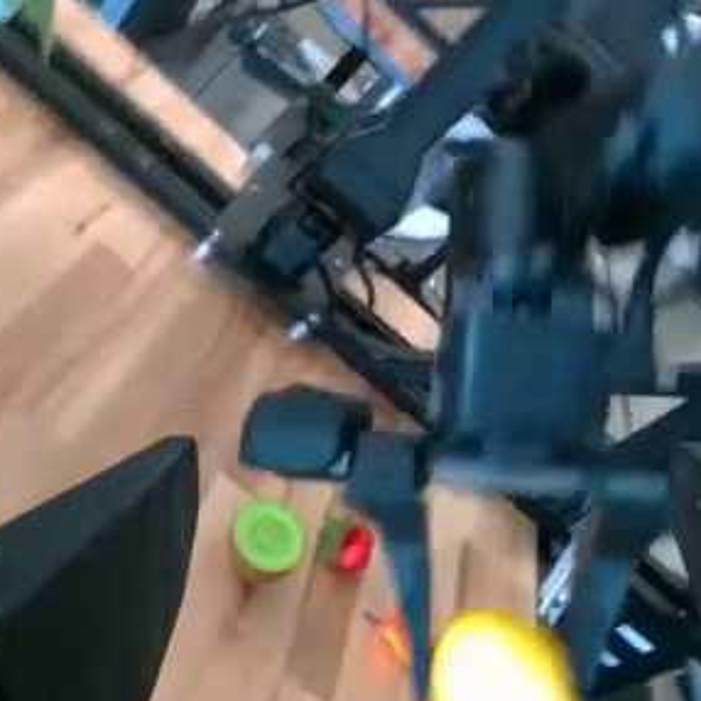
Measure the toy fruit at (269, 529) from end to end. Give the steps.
Actual span ~ 4.8 cm
Edges: (269, 503), (269, 579)
Span in the image = 579 - 503 = 76 px
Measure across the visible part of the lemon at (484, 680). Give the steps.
Actual span ~ 4.6 cm
Edges: (432, 680), (572, 680)
Span in the image = 572 - 432 = 140 px
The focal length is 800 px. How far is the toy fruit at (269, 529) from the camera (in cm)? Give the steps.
Depth = focal length * actual span / span in the image = 800 * 4.8 / 76 = 50.5 cm
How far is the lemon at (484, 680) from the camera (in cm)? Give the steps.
Depth = focal length * actual span / span in the image = 800 * 4.6 / 140 = 26.3 cm
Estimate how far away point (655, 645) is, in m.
0.812
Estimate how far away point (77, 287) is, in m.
0.547
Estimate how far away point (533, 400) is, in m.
0.273
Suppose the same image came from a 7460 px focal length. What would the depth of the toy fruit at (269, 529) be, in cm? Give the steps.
Depth = focal length * actual span / span in the image = 7460 * 4.8 / 76 = 471.2 cm
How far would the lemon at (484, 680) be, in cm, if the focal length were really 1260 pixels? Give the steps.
Depth = focal length * actual span / span in the image = 1260 * 4.6 / 140 = 41.4 cm
